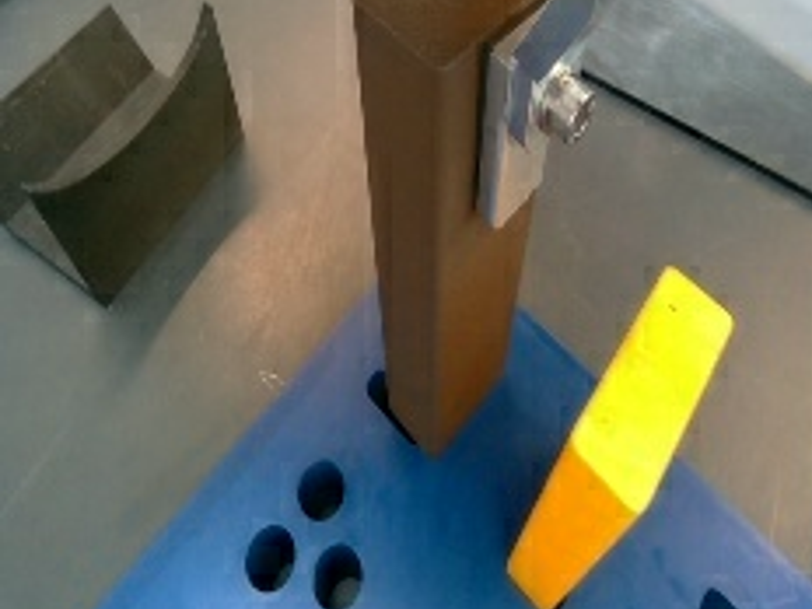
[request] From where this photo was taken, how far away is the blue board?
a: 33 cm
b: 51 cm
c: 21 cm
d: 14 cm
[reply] c
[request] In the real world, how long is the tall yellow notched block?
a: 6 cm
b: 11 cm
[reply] b
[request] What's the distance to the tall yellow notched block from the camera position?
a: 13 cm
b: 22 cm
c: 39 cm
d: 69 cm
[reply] a
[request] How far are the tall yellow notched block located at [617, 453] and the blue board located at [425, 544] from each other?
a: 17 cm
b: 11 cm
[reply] b
